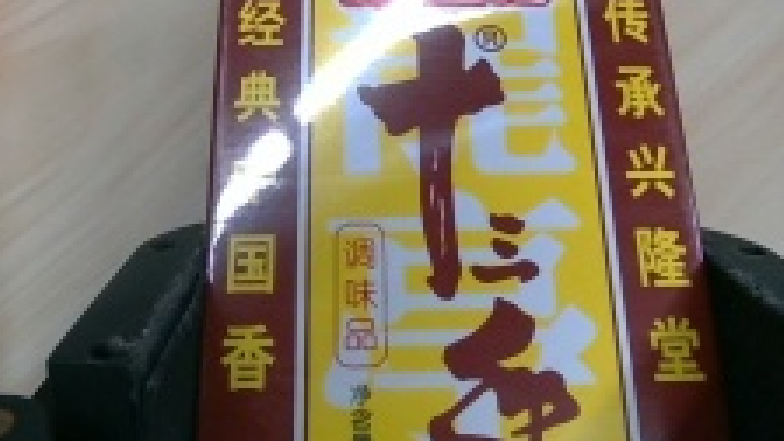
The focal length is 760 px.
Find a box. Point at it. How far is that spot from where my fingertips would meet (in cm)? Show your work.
Where the fingertips would meet: pixel (446, 281), depth ~ 11.4 cm
Box: pixel (460, 376), depth ~ 7.7 cm
Ahead = object depth - fingertip depth = 7.7 - 11.4 = -3.7 cm
Right of the fingertips ~ -0.2 cm
Down from the fingertips ~ 0.7 cm
Total distance = sqrt(ahead**2 + right**2 + down**2) = sqrt((-3.7)**2 + (-0.2)**2 + 0.7**2) = 3.8 cm
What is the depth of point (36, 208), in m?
0.156
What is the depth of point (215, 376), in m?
0.078
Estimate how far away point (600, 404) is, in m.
0.076
